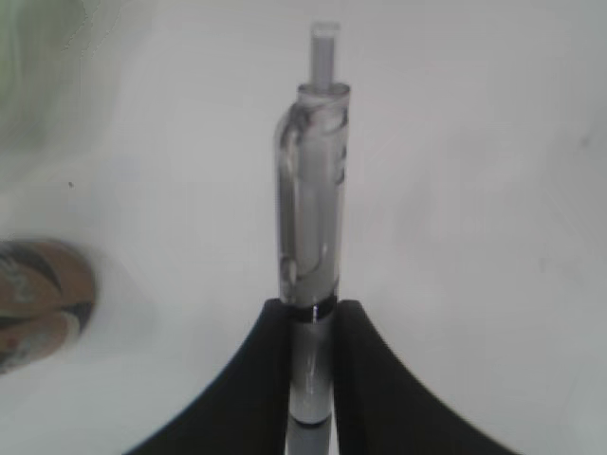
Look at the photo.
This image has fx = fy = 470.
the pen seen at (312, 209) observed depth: 0.104 m
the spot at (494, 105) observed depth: 0.248 m
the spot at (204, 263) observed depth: 0.251 m
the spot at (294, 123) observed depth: 0.097 m
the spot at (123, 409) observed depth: 0.249 m
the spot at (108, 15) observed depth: 0.257 m
